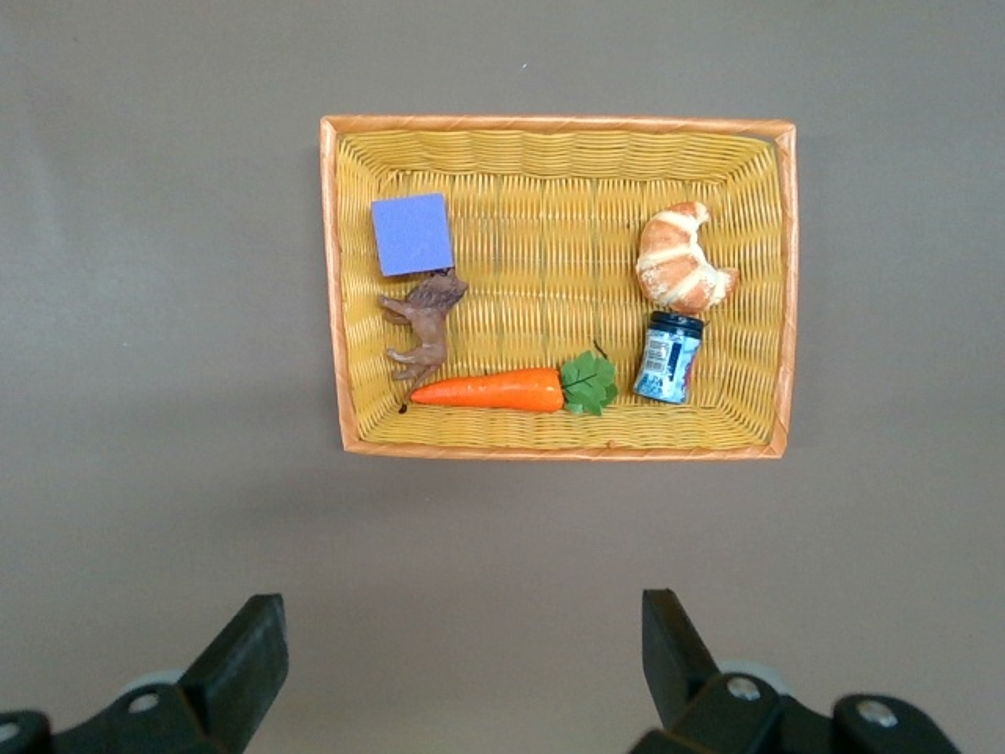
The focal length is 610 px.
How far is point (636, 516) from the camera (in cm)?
60.1
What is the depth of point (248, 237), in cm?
56.4
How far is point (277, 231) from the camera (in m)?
0.564
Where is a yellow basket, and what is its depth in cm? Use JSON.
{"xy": [553, 197], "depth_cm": 55.7}
